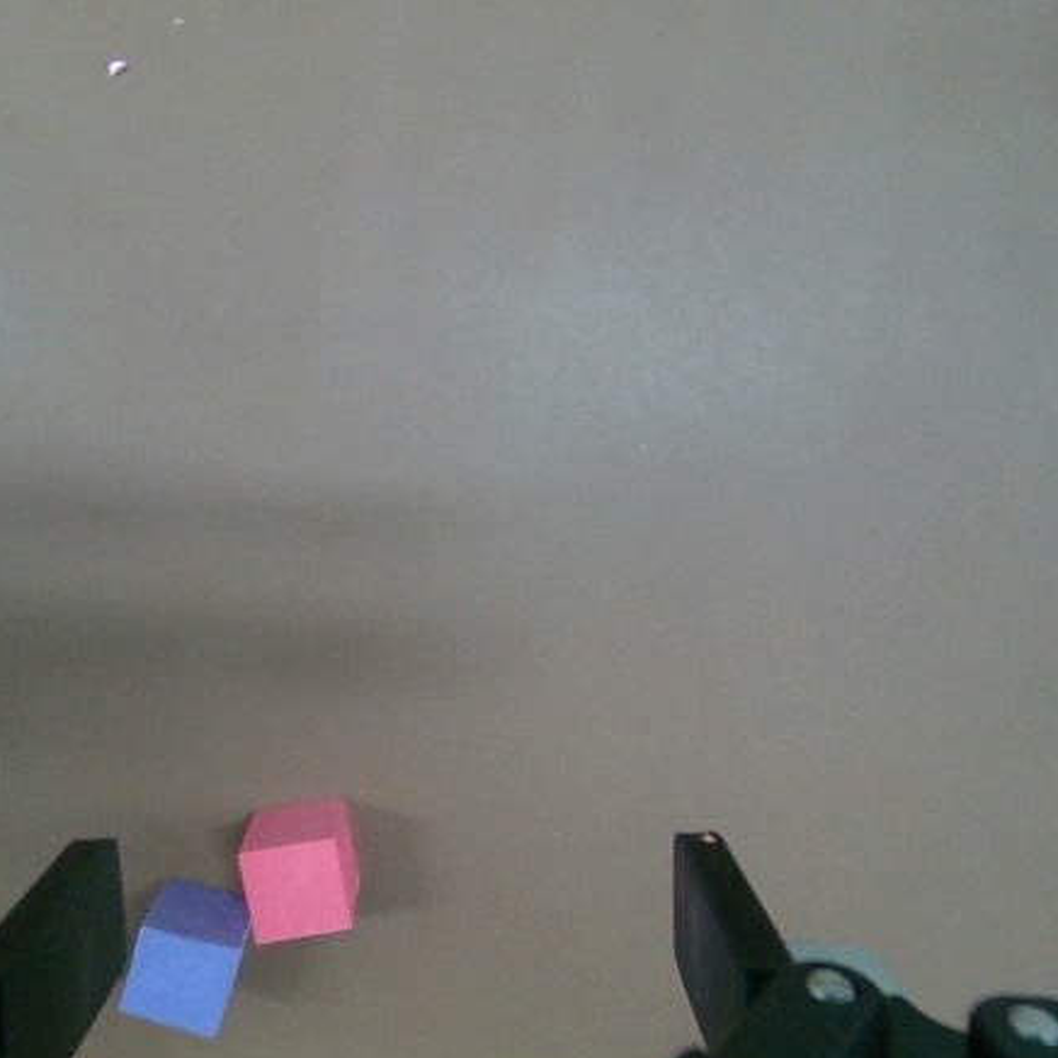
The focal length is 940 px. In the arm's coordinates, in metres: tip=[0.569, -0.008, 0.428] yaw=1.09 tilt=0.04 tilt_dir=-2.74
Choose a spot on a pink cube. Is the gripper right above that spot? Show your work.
Pink cube: pixel (297, 852)
Where the gripper would land: (457, 537)
Gap right in the image ~ -0.096 m
Gap up in the image ~ -0.180 m
Image right, in the arm's axes = (cos(yaw), sin(yaw)) = (cos(1.09), sin(1.09)) = (0.462, 0.887)
Image up, in the arm's axes = (-sin(yaw), cos(yaw)) = (-0.887, 0.462)
Move = gap right * image right + gap up * image up = -0.096 * (0.462, 0.887) + (-0.180) * (-0.887, 0.462) = (0.115, -0.168) m
Goal = tip + move = (0.569, -0.008) + (0.115, -0.168) = (0.684, -0.176) m
Length of the move = sqrt(0.115**2 + (-0.168)**2) = 0.204 m
Lined up (within 0.02 m)? 0.204 >= 0.02, so no
